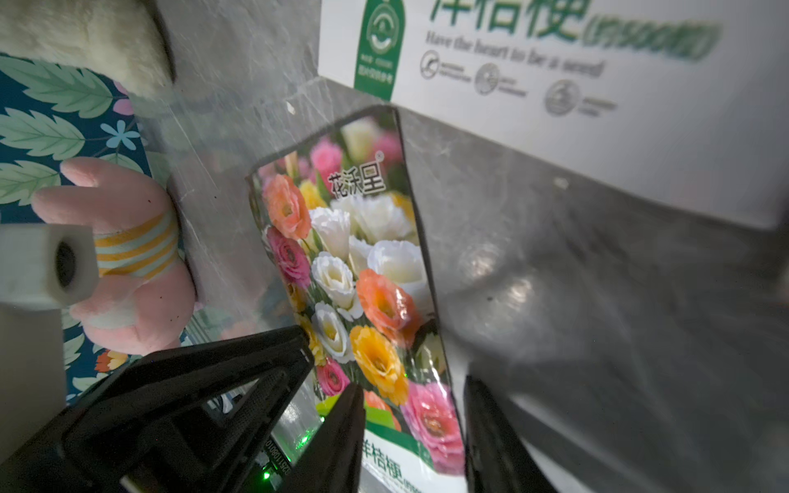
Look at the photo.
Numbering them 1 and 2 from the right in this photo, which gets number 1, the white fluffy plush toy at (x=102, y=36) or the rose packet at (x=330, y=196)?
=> the rose packet
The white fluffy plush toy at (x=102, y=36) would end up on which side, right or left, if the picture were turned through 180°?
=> right
